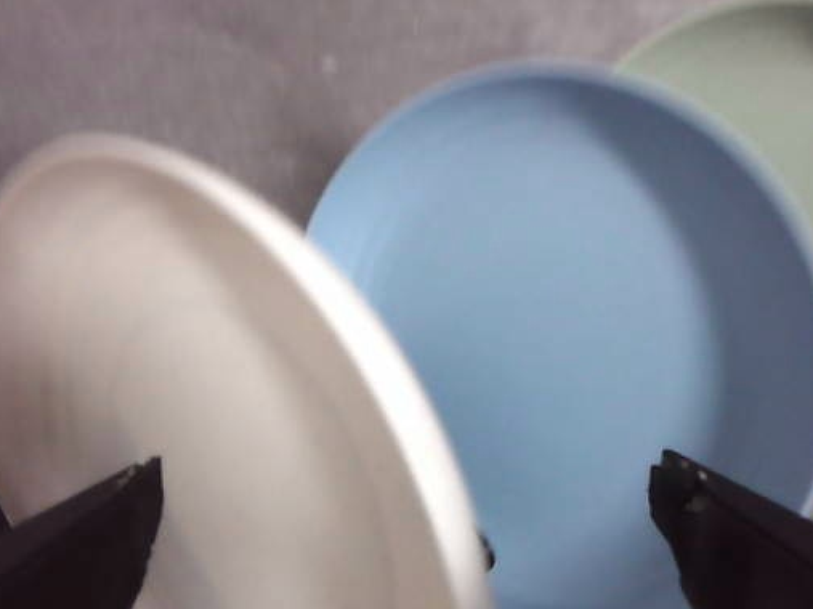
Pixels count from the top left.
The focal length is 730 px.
<question>To get the pale green plate seen at <807, 77> over to the blue plate seen at <600, 289>, would it have to go right or left in the image?</question>
<answer>Left.</answer>
<question>Relative to the white plate seen at <151, 314>, is the gripper positioned on the left or the right in this image?</question>
<answer>Right.</answer>
<question>Looking at the photo, should the gripper move up or down to increase its distance from the pale green plate seen at <807, 77>?</question>
<answer>Down.</answer>
<question>For the white plate seen at <151, 314> to reach the pale green plate seen at <807, 77>, which depth direction relative to the camera is needed: farther or closer?</question>
<answer>Farther.</answer>
<question>Take the pale green plate seen at <807, 77> as the reference point: in the frame, is the blue plate seen at <600, 289> up or down from it?</question>
<answer>Down.</answer>
